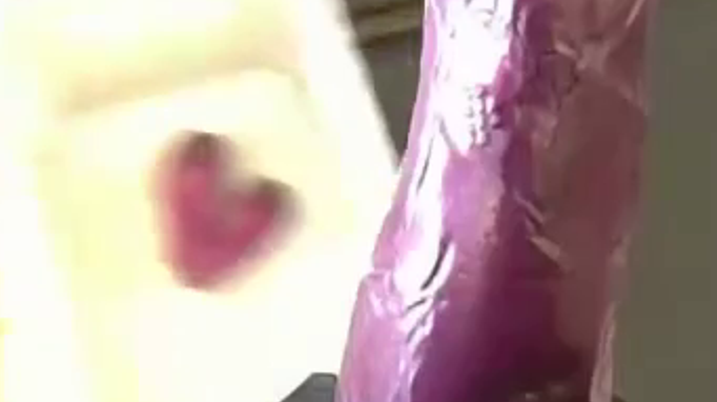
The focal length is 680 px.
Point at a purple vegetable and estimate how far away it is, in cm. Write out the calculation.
Pixel: (511, 234)
Endpoints: (372, 259), (617, 287)
Size in the image = sqrt((617 - 372)^2 + (287 - 259)^2) = 247 px
Real size ≈ 2.7 cm
Depth = focal length * real size / size in the image = 680 * 2.7 / 247 = 7.4 cm
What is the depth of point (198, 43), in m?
0.299
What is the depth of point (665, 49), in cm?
34.5
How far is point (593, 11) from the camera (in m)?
0.068
